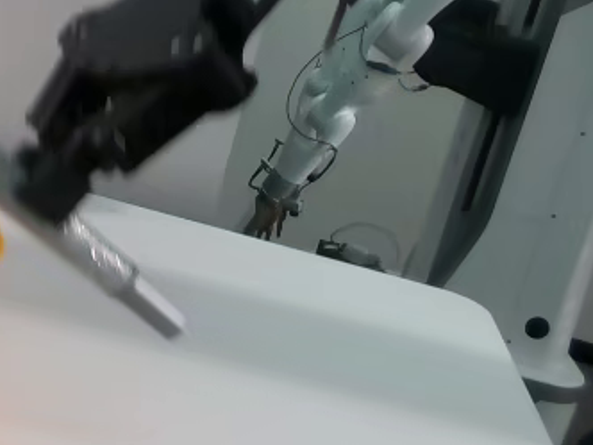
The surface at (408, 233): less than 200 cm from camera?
Nope
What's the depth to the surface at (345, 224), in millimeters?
Close to 2602 mm.
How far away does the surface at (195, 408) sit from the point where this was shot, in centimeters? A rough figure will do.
About 52 cm from the camera.
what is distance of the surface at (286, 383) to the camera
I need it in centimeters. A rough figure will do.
It's 58 cm away.
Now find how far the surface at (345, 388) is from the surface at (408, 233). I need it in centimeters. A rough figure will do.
Looks like 203 cm.
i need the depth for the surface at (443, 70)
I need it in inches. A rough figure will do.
That's 79 in.
